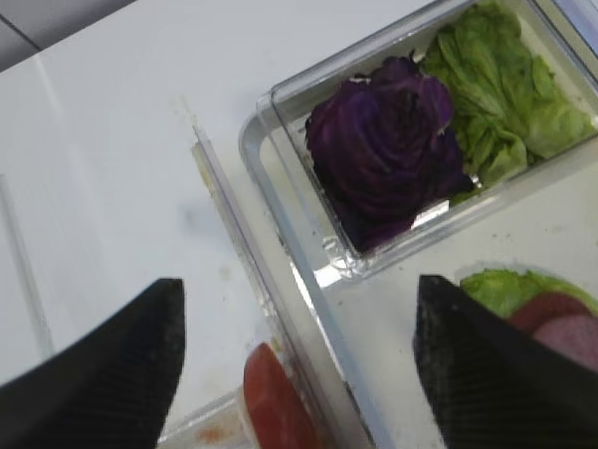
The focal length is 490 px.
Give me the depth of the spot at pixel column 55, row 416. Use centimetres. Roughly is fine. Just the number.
6
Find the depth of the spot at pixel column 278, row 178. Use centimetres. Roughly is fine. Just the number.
37
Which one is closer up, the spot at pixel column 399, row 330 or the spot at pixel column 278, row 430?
spot at pixel column 278, row 430
